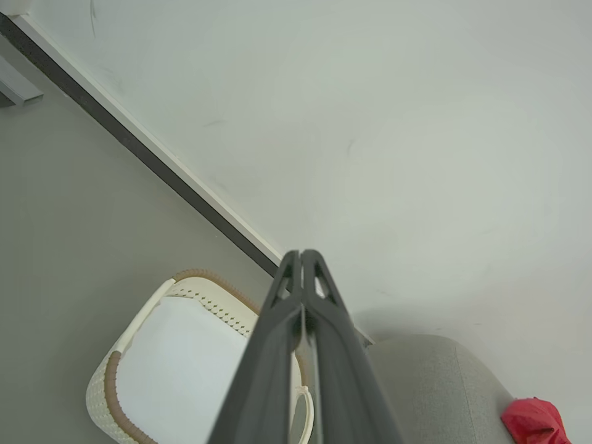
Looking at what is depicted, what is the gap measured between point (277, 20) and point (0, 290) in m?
0.566

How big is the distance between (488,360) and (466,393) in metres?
0.391

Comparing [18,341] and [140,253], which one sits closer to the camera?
[18,341]

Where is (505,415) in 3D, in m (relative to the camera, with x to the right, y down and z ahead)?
(0.392, 0.362, 0.529)

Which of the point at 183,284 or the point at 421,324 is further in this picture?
the point at 421,324

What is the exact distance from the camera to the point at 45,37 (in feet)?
1.826

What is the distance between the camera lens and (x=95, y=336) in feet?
1.448

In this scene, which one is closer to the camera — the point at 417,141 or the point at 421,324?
the point at 417,141

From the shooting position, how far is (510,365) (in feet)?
2.736

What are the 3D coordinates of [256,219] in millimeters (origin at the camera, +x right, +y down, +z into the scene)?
(-92, -6, 716)

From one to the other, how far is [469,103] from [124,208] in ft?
2.149

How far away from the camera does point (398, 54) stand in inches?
19.04

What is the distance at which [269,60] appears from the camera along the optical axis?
523 millimetres

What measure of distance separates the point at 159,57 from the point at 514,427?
3.063ft

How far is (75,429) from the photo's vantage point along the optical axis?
0.368 m

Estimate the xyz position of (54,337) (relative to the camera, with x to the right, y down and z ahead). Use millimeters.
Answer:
(-339, 162, 403)

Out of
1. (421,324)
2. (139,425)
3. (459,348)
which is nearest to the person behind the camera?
(139,425)

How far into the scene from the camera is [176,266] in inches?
23.91

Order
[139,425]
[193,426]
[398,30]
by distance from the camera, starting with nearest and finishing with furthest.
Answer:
[139,425]
[193,426]
[398,30]

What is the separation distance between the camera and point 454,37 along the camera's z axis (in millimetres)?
458

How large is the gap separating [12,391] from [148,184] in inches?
16.94

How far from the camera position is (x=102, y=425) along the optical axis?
33.6cm

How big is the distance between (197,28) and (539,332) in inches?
40.66
